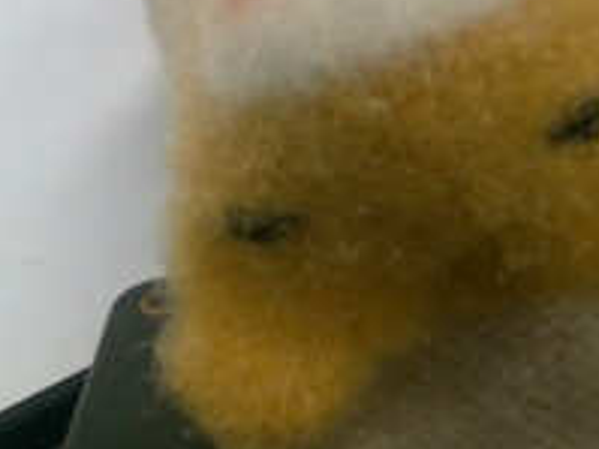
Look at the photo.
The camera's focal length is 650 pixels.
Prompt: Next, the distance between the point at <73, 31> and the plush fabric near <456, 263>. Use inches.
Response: 6.6 inches

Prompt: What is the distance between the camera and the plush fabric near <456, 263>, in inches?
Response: 2.2 inches

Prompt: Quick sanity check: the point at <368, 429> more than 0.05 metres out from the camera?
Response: yes

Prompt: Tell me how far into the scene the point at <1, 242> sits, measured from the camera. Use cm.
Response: 17.3 centimetres

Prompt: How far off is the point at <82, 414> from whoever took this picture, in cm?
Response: 6.9 centimetres

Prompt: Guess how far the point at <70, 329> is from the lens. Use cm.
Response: 16.5 centimetres

